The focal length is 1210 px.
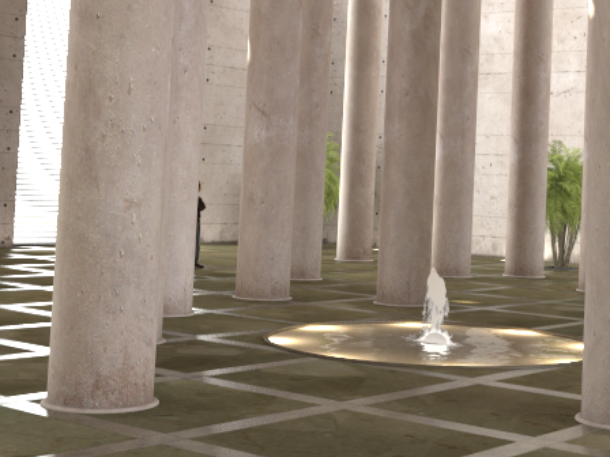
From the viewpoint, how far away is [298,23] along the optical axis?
18.1 metres

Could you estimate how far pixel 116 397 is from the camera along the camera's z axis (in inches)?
372

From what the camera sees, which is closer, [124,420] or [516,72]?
[124,420]

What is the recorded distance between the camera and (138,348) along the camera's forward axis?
952cm

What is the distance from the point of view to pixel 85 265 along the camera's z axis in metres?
9.38

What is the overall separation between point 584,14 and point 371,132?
636 cm

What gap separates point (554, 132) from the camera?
2953cm

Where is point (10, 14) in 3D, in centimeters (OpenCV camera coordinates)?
(-663, -487, 2794)

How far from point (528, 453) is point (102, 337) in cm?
330

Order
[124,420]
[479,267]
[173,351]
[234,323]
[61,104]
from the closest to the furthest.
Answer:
[124,420] < [173,351] < [234,323] < [479,267] < [61,104]

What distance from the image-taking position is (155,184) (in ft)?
31.3

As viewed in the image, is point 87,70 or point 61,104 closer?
point 87,70

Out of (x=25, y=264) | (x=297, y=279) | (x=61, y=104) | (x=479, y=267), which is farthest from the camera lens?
(x=61, y=104)

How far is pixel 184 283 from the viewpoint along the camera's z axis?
1578 centimetres

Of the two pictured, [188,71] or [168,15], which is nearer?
[168,15]

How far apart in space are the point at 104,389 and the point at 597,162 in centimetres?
413

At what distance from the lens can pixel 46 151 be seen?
29.3 meters

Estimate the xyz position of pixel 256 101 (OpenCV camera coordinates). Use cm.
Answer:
(-71, -189, 1804)

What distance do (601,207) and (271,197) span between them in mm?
9249

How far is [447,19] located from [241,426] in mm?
15924

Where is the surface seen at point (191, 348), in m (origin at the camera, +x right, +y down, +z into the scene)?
(-1.16, 1.23, 12.89)

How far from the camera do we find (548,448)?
8.45m

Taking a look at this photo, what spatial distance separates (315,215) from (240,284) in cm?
394
